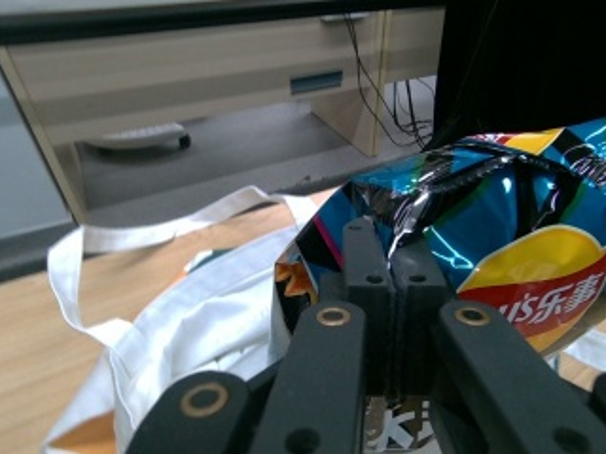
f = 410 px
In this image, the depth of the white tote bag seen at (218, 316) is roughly thirty-three centimetres.
